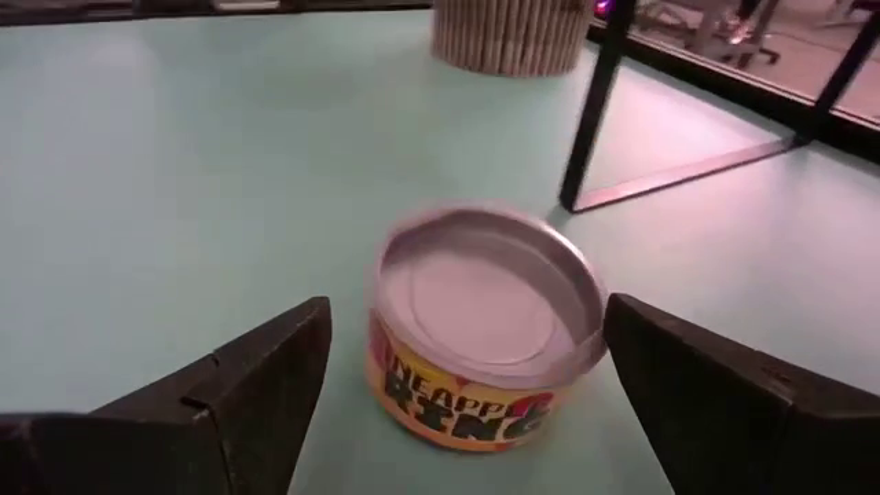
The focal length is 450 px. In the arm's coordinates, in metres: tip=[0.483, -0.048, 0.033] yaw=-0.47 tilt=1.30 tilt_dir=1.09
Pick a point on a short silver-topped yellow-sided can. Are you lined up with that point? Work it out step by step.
Short silver-topped yellow-sided can: at (484, 323)
Going straight down, the gripper lands at: (478, 338)
Gap right in the image ≈ 0.002 m
Gap up in the image ≈ 0.005 m
Image right, in the arm's axes = (cos(yaw), sin(yaw)) = (cos(-0.47), sin(-0.47)) = (0.892, -0.453)
Image up, in the arm's axes = (-sin(yaw), cos(yaw)) = (0.453, 0.892)
Move = gap right * image right + gap up * image up = 0.002 * (0.892, -0.453) + 0.005 * (0.453, 0.892) = (0.004, 0.004) m
Target = tip + move = (0.483, -0.048) + (0.004, 0.004) = (0.487, -0.044) m
Length of the move = sqrt(0.004^2 + 0.004^2) = 0.006 m
Lined up (within 0.02 m)? 0.006 < 0.02, so yes
